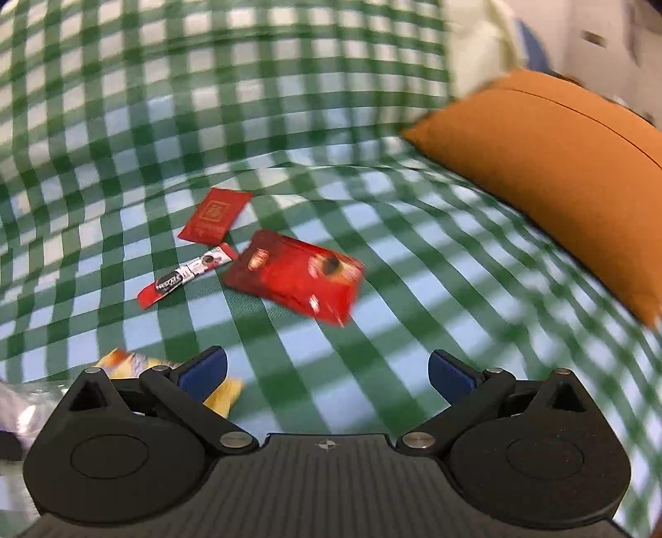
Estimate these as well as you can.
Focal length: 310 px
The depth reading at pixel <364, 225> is 319 millimeters.
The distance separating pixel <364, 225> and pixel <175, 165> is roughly 254 millimeters.
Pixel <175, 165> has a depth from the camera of 348 millimeters.
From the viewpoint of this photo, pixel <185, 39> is 276 millimeters away.
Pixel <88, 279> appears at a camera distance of 243 millimeters.
